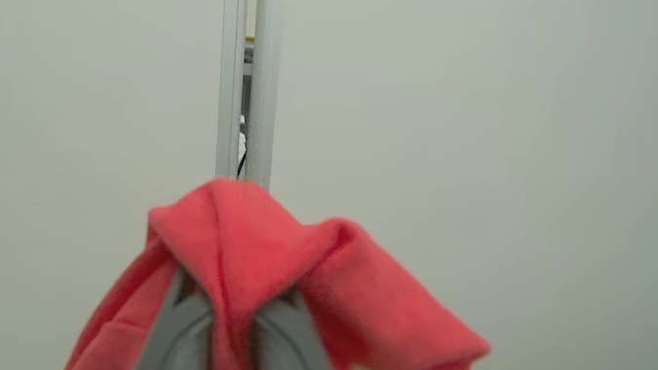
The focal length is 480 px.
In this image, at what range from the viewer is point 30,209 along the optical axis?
0.542 metres

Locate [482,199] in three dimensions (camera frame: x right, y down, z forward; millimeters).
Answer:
(227, 23, 771)

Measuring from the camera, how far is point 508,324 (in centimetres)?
82.0

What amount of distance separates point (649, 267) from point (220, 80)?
800 mm

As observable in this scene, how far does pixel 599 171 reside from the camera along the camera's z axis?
2.751 ft

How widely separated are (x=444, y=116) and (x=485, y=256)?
230 mm

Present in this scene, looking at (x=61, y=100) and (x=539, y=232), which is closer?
(x=61, y=100)

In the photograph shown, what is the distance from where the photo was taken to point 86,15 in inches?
21.39

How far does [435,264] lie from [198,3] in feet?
1.668

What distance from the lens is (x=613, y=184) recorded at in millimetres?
851

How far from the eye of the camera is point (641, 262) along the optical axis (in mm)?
897

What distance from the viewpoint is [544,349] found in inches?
33.60

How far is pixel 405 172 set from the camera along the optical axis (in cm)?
72.1

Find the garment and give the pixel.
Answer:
(300, 262)

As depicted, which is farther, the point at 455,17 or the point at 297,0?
the point at 455,17

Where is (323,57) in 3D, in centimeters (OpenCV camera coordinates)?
(-1.0, -17.1, 65.6)

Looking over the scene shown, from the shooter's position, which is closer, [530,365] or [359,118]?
[359,118]

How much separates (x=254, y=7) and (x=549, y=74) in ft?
1.493
